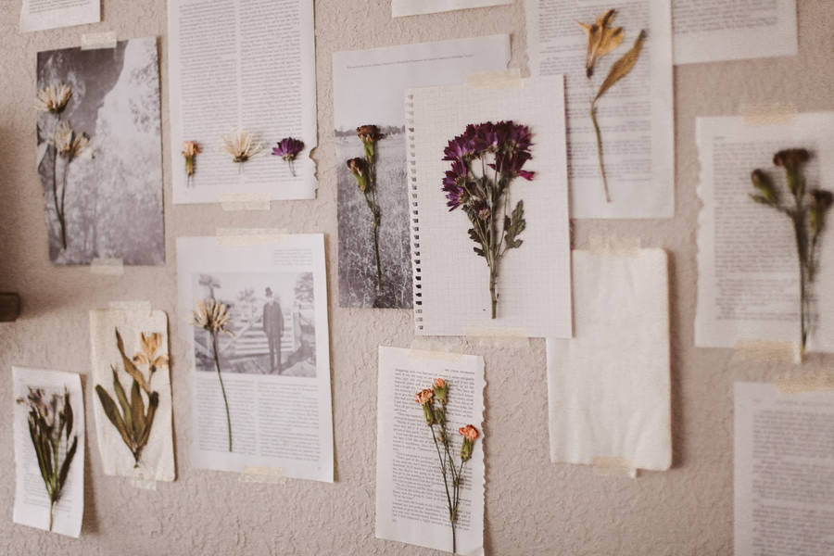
width of the beige tape piece at x=249, y=236 in scene	1.5 cm
the small pressed flower cluster at x=488, y=188 est. width	7.0 cm
width across the black and white photograph at x=102, y=152	11.4 cm
the white paper with ragged edge at x=448, y=233 physical width	12.0 cm
true length of the black and white photograph at x=102, y=152	19.1 cm
